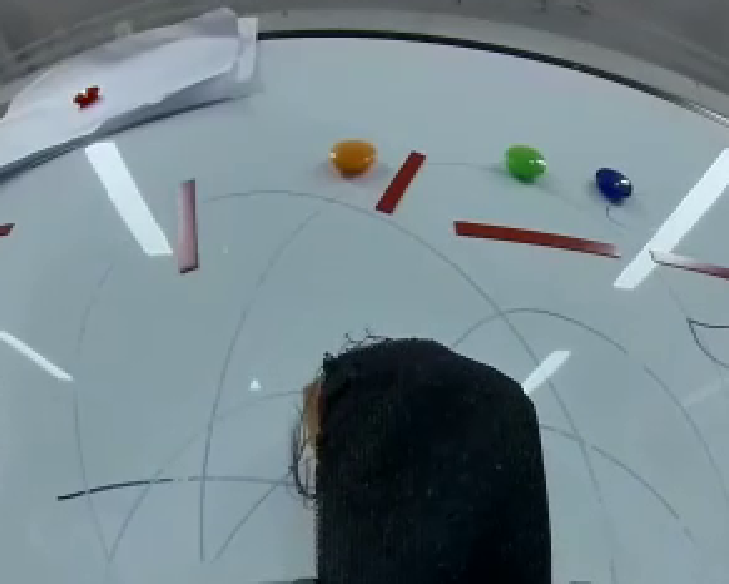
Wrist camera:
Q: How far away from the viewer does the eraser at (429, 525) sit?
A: 3.3in
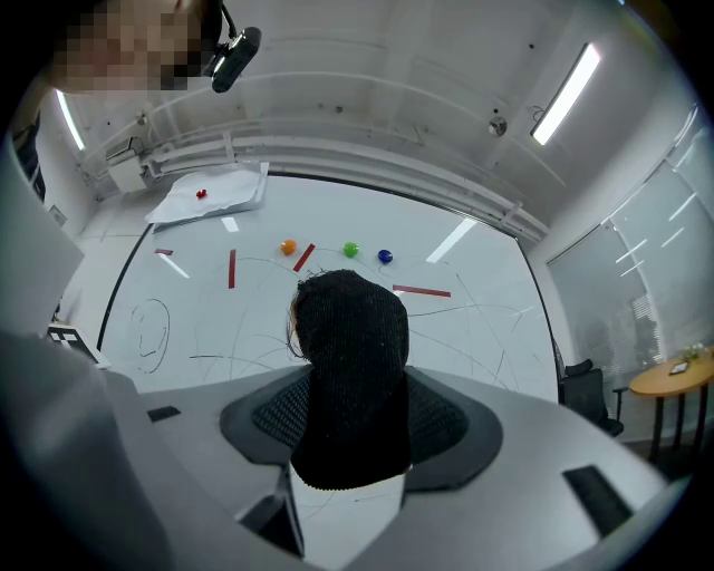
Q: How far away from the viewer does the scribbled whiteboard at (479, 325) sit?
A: 11.9in
